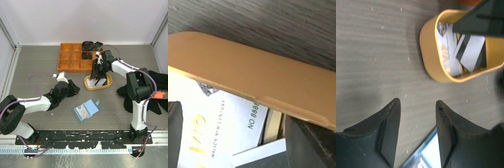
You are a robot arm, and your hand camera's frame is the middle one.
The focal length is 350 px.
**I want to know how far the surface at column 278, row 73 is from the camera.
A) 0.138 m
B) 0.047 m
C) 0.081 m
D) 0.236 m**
A

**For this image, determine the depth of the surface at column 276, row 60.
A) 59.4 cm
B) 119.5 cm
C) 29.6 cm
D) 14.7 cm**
D

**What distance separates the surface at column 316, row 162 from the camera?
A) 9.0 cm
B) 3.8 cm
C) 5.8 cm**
A

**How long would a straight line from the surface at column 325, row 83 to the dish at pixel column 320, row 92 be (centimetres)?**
0.8 cm

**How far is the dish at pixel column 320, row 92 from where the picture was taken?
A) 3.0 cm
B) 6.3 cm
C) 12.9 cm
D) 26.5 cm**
C

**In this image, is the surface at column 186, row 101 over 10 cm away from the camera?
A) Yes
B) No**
A

